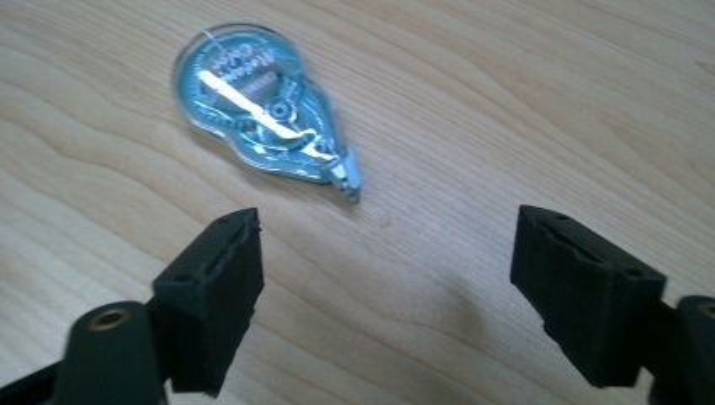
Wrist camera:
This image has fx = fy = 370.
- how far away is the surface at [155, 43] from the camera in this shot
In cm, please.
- 16.3 centimetres from the camera.
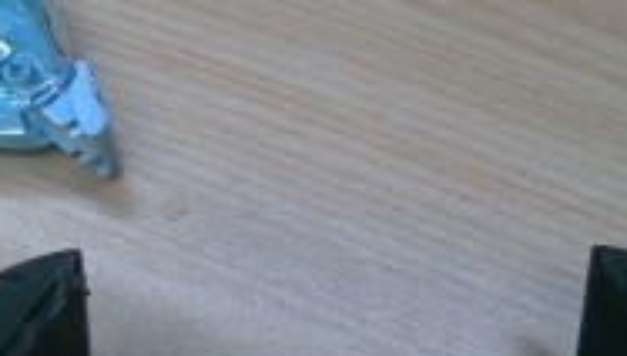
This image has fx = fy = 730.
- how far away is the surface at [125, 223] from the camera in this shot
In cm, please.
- 11.9 centimetres from the camera.
